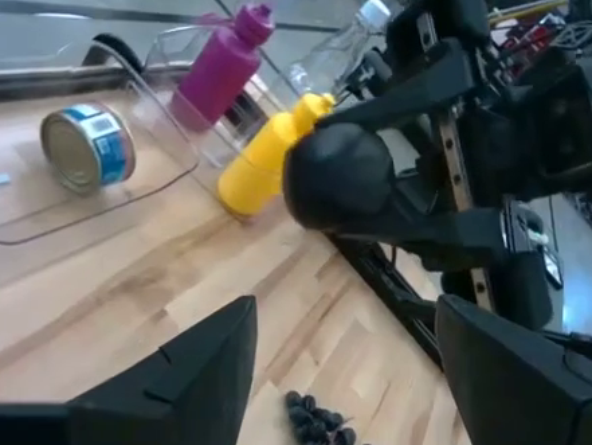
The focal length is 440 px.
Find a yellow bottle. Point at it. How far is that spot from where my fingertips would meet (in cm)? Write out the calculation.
Where the fingertips would meet: at (351, 311), depth ≈ 11.0 cm
Yellow bottle: at (249, 182), depth ≈ 55.4 cm
Forward = object depth − fingertip depth = 55.4 − 11.0 = 44.4 cm
Right of the fingertips ≈ -8.9 cm
Down from the fingertips ≈ -8.6 cm
Straight-line distance = √(forward² + right² + down²) = √(44.4² + (-8.9)² + (-8.6)²) = 46.1 cm
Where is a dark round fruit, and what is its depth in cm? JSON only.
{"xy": [294, 398], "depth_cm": 46.9}
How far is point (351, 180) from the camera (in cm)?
18.8
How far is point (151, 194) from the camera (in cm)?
51.2
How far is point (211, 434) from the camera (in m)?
0.07
